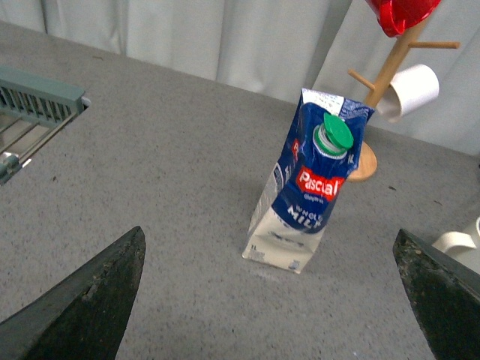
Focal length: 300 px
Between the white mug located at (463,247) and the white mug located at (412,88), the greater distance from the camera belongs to the white mug located at (412,88).
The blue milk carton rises 20 cm from the countertop.
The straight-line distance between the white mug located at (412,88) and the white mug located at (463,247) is 23 cm.
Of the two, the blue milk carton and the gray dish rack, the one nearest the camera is the blue milk carton.
